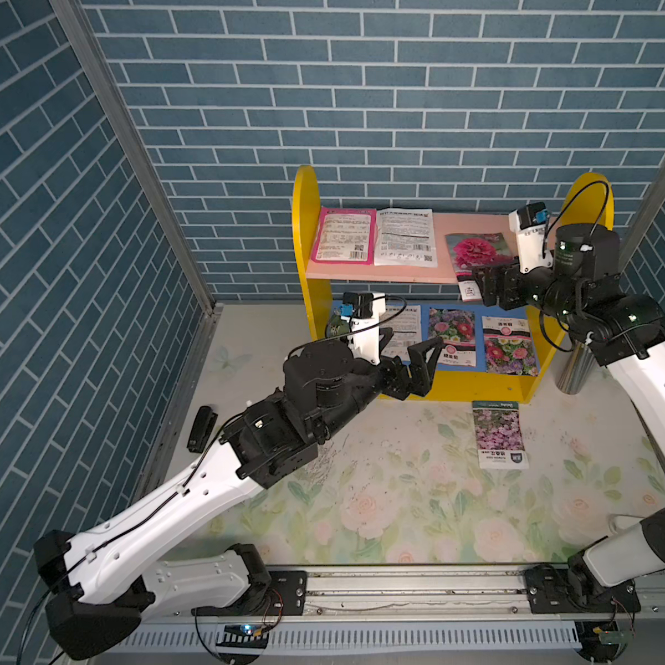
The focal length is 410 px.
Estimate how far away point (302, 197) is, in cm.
65.4
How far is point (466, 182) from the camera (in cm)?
97.5
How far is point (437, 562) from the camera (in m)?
0.790
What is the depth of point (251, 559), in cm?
66.9
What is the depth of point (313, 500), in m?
0.866
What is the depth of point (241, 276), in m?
1.193
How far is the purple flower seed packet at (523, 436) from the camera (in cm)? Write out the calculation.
Actual size ≈ 16.2 cm
Edge pixels: (518, 403), (528, 469)
Size in pixels = √((528 − 518)² + (469 − 403)²) = 67 px
Depth = focal length × actual size / size in pixels = 410 × 16.2 / 67 = 99.1 cm
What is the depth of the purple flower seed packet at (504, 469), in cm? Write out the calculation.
Actual size ≈ 10.8 cm
Edge pixels: (479, 469), (528, 469)
Size in pixels = 528 − 479 = 49 px
Depth = focal length × actual size / size in pixels = 410 × 10.8 / 49 = 90.4 cm
